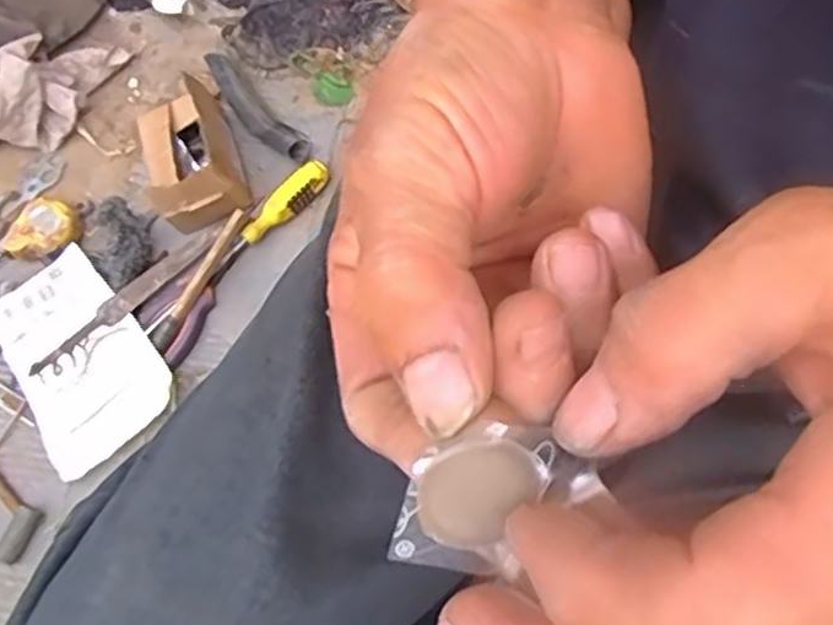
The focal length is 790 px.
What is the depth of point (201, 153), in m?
0.763
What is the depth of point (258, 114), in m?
0.863
